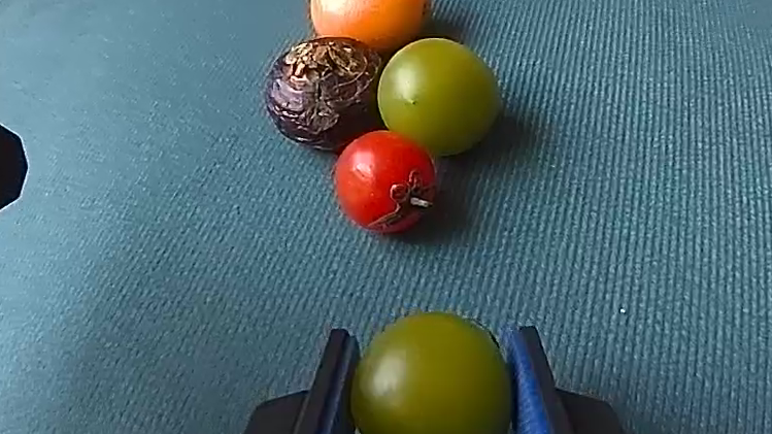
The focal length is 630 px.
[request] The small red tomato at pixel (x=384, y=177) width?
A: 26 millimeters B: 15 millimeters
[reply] A: 26 millimeters
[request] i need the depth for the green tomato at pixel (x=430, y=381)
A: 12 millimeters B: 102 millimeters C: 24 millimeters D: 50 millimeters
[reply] B: 102 millimeters
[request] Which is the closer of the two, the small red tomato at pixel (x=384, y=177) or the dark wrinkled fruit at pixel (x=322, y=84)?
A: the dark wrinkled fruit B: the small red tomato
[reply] B: the small red tomato
